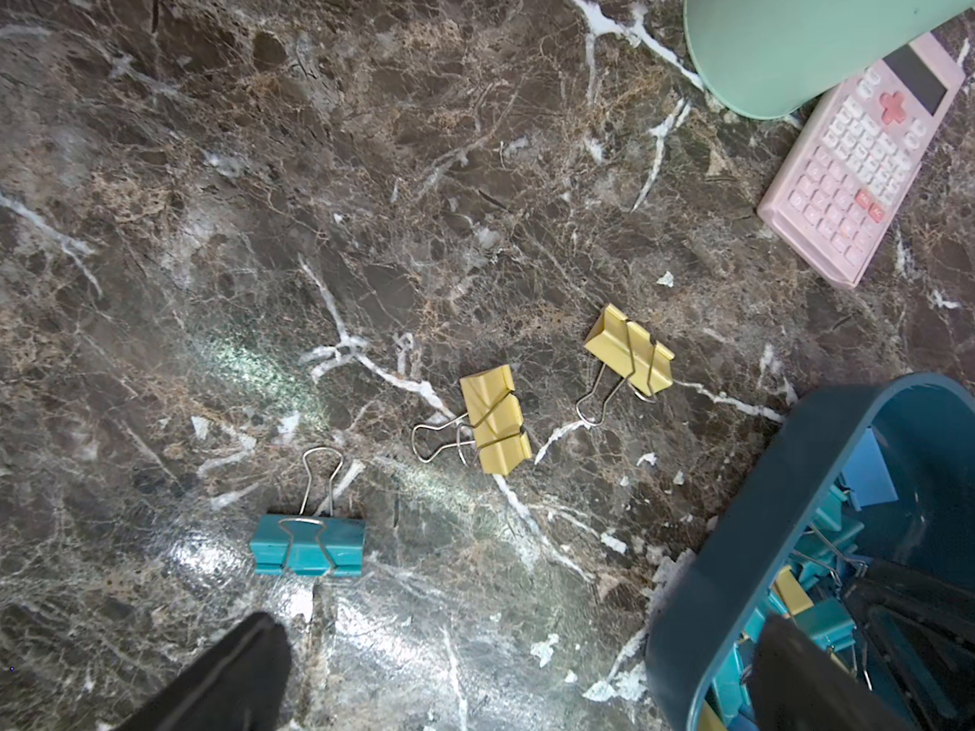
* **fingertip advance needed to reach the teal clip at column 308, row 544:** 10.5 cm.
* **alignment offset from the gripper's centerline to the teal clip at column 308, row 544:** 9.6 cm to the left; 8.5 cm down.
